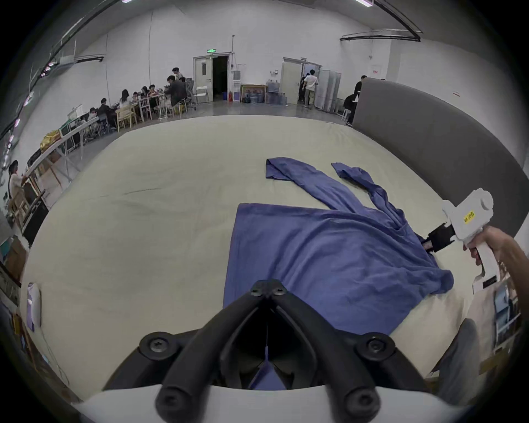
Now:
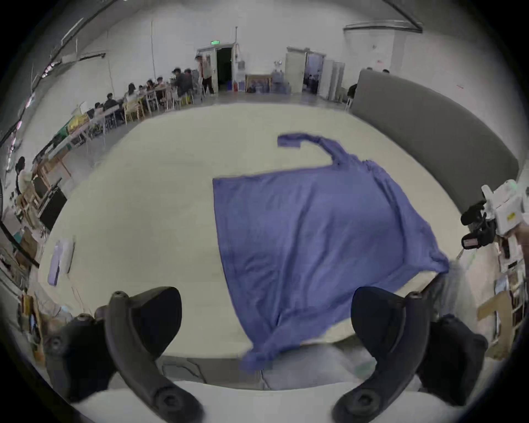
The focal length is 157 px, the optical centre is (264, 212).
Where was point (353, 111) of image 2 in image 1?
[353, 125]
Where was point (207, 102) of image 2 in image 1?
[201, 112]
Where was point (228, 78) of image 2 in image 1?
[223, 88]
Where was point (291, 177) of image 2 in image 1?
[275, 241]
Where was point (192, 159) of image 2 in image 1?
[146, 199]
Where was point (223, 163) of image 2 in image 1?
[180, 210]
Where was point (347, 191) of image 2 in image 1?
[359, 259]
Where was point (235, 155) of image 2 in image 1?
[200, 195]
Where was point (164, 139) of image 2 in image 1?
[130, 162]
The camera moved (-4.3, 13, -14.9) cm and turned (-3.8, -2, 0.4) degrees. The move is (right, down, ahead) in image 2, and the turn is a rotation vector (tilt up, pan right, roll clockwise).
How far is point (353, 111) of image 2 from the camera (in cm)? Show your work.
Same point in image 1: (353, 125)
Lens distortion: too large to triangulate
Depth ≈ 117.2 cm
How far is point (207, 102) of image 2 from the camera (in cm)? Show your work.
Same point in image 1: (201, 112)
Lens distortion: too large to triangulate
Depth ≈ 366.5 cm
